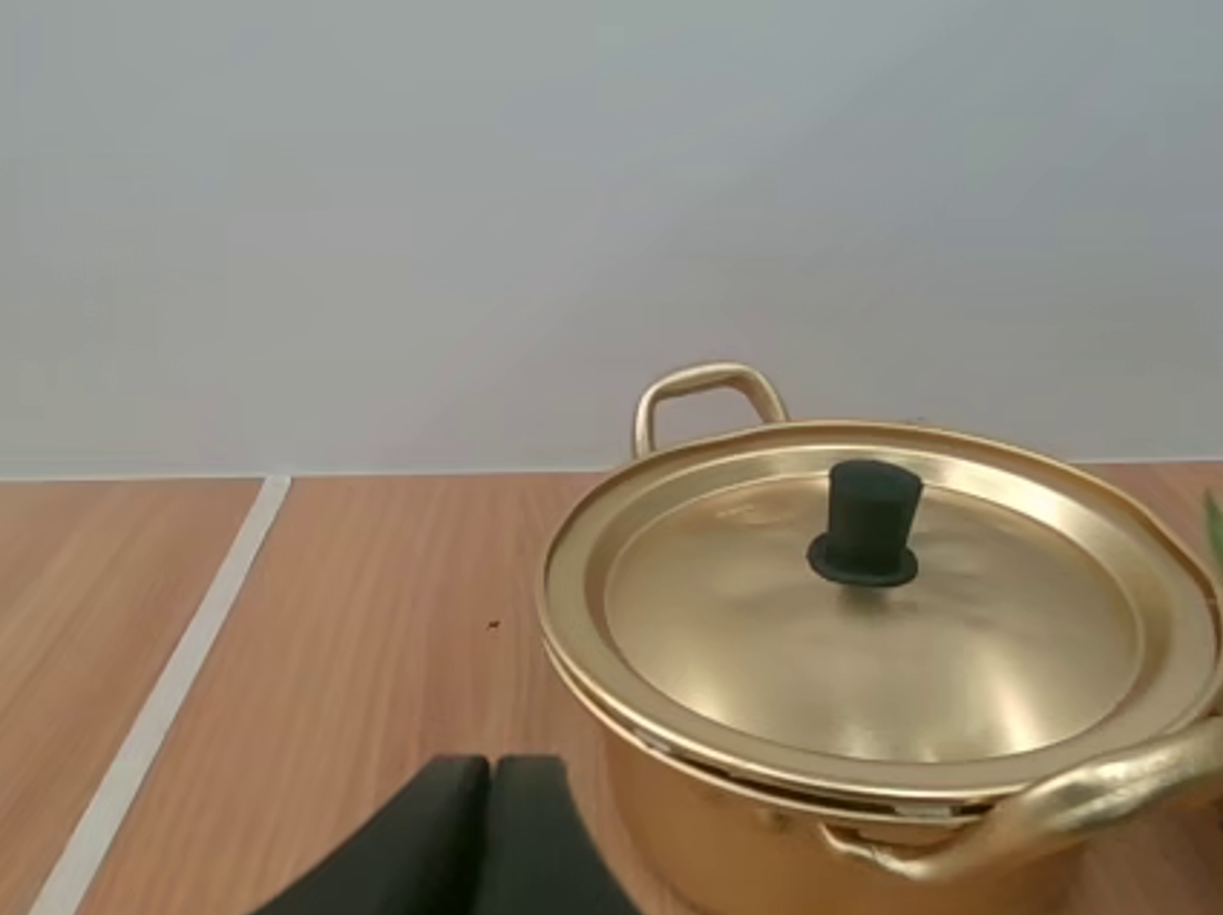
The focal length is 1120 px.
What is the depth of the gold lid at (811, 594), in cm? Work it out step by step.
Actual span ≈ 16.2 cm
Opposite edges: (568, 522), (1202, 710)
Apparent span = √((1202 - 568)² + (710 - 522)²) = 661 px
Distance from the camera = focal length × actual span / apparent span = 1120 × 16.2 / 661 = 27.4 cm
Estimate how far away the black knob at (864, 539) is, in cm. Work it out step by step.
Actual span ≈ 3.1 cm
Opposite edges: (861, 586), (870, 462)
Apparent span = √((870 - 861)² + (586 - 462)²) = 124 px
Distance from the camera = focal length × actual span / apparent span = 1120 × 3.1 / 124 = 28.0 cm
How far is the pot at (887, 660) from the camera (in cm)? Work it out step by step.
Actual span ≈ 15.6 cm
Opposite edges: (541, 590), (1216, 793)
Apparent span = √((1216 - 541)² + (793 - 590)²) = 705 px
Distance from the camera = focal length × actual span / apparent span = 1120 × 15.6 / 705 = 24.8 cm
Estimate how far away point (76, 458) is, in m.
0.496
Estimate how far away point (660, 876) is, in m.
0.287
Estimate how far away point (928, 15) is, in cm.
40.4
